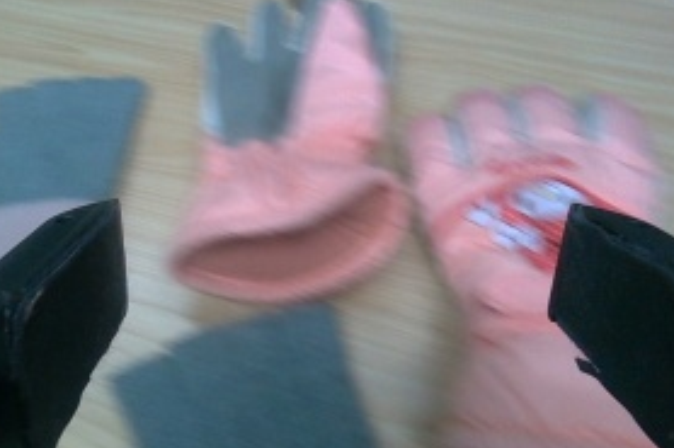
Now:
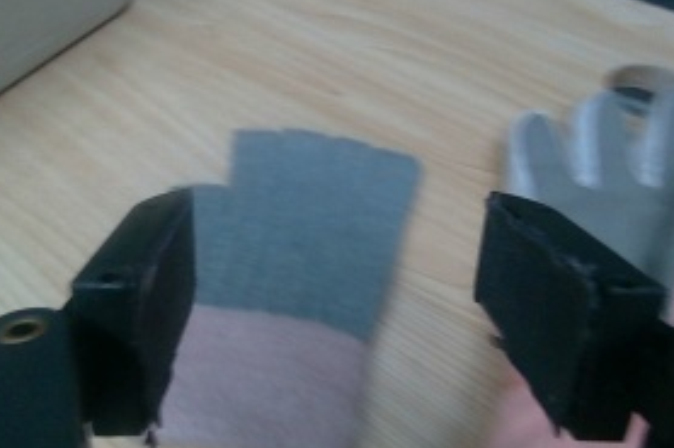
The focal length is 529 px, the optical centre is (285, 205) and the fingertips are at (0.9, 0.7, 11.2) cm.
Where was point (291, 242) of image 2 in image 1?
[41, 155]
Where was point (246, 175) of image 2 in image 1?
[3, 122]
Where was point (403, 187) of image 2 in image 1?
[130, 100]
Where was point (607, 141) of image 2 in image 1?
[270, 32]
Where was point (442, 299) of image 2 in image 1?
[165, 166]
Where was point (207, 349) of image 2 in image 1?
out of view
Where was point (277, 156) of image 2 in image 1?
[29, 103]
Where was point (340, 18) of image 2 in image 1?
out of view
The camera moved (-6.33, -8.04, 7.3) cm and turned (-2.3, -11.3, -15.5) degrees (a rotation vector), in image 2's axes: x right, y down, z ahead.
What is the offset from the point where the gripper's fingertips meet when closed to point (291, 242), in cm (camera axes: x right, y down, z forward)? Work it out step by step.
Match in image 1: (41, 155)
Lens distortion: small
Without the rotation = (41, 155) rotated by (2.3, 11.3, 15.5) degrees = (179, 91)
Disparity in y = 91 - 242 = -151 px
Pixels from centre = 91 - 205 = -114 px
Depth = (focal length * move down - pixels from centre * move ahead) / disparity = (529 * (-8.04) - (-114) * 7.3) / (-151) = (-4253.16 - (-832.2)) / (-151) = -3420.96 / (-151) = 22.7 cm
Right of the camera = (x - centre x) * depth / focal length = (291 - 285) * 22.7 / 529 = 0.3 cm
Down from the camera = (y - centre y) * depth / focal length = (242 - 205) * 22.7 / 529 = 1.6 cm
Offset = (right, down, depth) - fingertips = (0.3, 1.6, 22.7) - (0.9, 0.7, 11.2) = (-0.6, 0.9, 11.5) cm
Would the fingertips close on that exact spot? no
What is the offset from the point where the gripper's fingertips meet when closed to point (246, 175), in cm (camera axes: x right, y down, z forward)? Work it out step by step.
Match in image 1: (3, 122)
Lens distortion: small
Without the rotation = (3, 122) rotated by (2.3, 11.3, 15.5) degrees = (155, 53)
Disparity in y = 53 - 175 = -122 px
Pixels from centre = 53 - 205 = -152 px
Depth = (focal length * move down - pixels from centre * move ahead) / disparity = (529 * (-8.04) - (-152) * 7.3) / (-122) = (-4253.16 - (-1109.6)) / (-122) = -3143.56 / (-122) = 25.8 cm
Right of the camera = (x - centre x) * depth / focal length = (246 - 285) * 25.8 / 529 = -1.9 cm
Down from the camera = (y - centre y) * depth / focal length = (175 - 205) * 25.8 / 529 = -1.5 cm
Offset = (right, down, depth) - fingertips = (-1.9, -1.5, 25.8) - (0.9, 0.7, 11.2) = (-2.8, -2.2, 14.6) cm
Would the fingertips close on that exact spot? no
